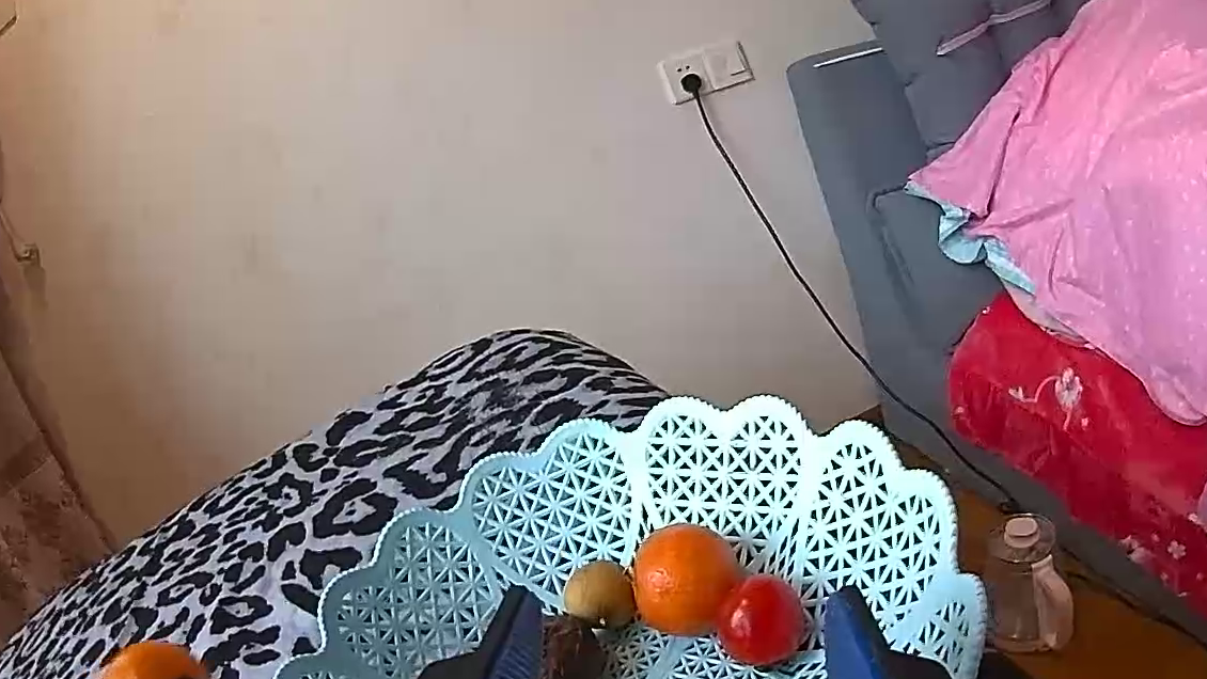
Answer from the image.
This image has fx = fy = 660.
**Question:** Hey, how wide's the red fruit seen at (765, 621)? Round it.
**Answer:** 3 cm

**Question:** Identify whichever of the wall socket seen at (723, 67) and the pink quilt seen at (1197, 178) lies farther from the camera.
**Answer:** the wall socket

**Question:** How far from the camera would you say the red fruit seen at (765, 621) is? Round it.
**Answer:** 19 cm

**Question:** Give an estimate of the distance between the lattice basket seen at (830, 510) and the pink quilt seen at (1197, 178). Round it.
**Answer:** 72 cm

